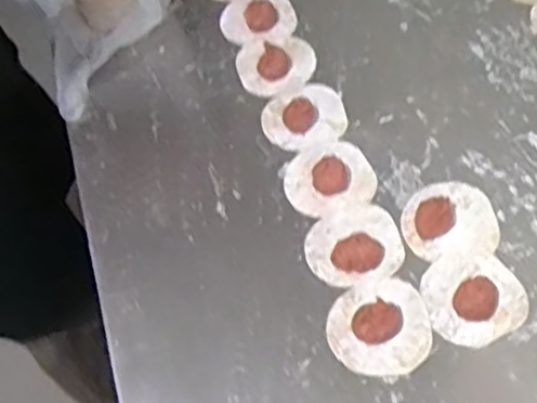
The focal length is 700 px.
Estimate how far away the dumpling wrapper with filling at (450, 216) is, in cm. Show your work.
Edge pixels: (400, 221), (498, 221)
Real size ≈ 8.7 cm
Apparent size = 498 - 400 = 98 px
Distance from the camera = focal length × real size / apparent size = 700 × 8.7 / 98 = 62.1 cm
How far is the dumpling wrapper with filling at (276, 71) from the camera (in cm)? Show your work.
Edge pixels: (235, 65), (316, 65)
Real size ≈ 8.6 cm
Apparent size = 316 - 235 = 81 px
Distance from the camera = focal length × real size / apparent size = 700 × 8.6 / 81 = 74.3 cm
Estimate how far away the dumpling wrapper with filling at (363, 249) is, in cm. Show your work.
Edge pixels: (304, 258), (400, 234)
Real size ≈ 8.6 cm
Apparent size = √((400 - 304)² + (258 - 234)²) = 99 px
Distance from the camera = focal length × real size / apparent size = 700 × 8.6 / 99 = 60.8 cm
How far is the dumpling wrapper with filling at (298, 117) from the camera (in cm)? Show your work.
Edge pixels: (262, 131), (343, 104)
Real size ≈ 8.5 cm
Apparent size = √((343 - 262)² + (131 - 104)²) = 85 px
Distance from the camera = focal length × real size / apparent size = 700 × 8.5 / 85 = 70.0 cm
